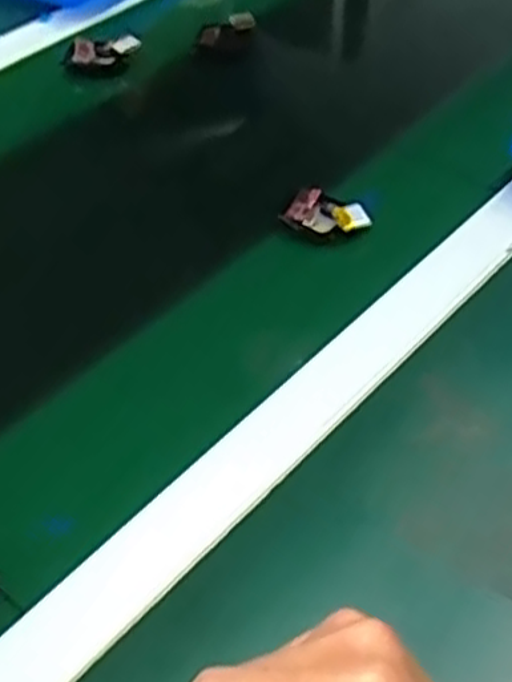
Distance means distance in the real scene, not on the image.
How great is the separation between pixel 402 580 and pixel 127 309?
1174 millimetres

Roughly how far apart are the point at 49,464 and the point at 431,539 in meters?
0.189

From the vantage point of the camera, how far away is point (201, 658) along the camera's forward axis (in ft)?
1.217

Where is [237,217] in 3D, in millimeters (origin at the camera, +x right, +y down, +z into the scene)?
(-31, -224, 1619)

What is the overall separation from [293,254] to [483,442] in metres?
0.179

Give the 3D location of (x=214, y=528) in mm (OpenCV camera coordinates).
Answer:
(-28, 129, 592)

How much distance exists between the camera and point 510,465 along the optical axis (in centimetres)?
43.2

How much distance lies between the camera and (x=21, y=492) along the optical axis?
0.425m

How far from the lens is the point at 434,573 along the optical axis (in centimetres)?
38.8

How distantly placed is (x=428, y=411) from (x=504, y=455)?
0.045 meters

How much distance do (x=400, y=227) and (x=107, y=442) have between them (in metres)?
0.252

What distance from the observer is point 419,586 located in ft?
1.265

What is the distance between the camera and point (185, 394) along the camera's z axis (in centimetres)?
45.5

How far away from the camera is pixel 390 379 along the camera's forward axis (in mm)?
455

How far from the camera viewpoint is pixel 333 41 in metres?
2.555

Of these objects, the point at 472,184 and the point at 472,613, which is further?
the point at 472,184

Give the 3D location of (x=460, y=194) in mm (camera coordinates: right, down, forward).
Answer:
(142, -101, 597)

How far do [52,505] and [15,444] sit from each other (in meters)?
0.037

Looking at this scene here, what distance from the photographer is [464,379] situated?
47.2cm
